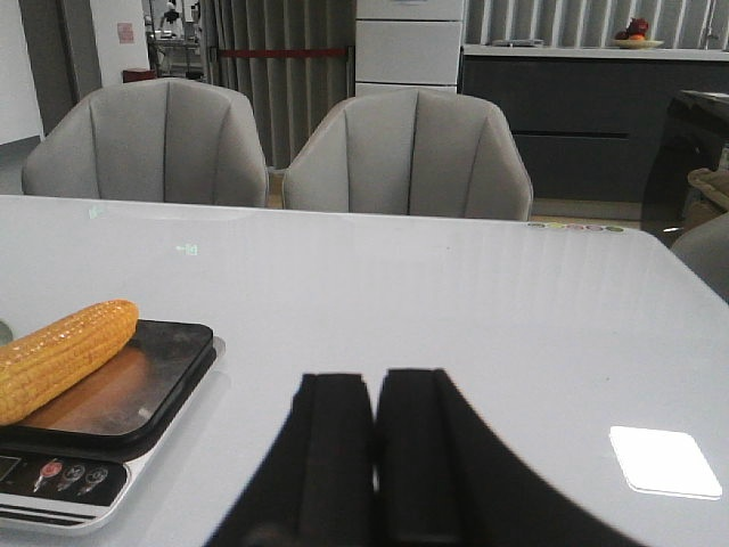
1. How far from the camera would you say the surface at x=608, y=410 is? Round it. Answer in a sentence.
I'd say 44 cm.
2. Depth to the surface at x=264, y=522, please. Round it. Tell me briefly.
Estimated at 7 cm.
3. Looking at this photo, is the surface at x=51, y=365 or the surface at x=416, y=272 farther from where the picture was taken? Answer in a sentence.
The surface at x=416, y=272 is more distant.
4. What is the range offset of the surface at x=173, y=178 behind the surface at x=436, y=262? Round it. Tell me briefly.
Close to 51 cm.
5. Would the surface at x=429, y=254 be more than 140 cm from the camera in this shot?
no
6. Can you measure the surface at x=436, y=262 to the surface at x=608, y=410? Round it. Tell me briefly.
31 cm or so.
